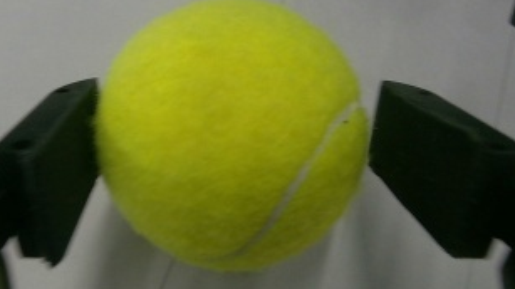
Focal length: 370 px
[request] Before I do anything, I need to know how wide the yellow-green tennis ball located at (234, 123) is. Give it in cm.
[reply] 5.4
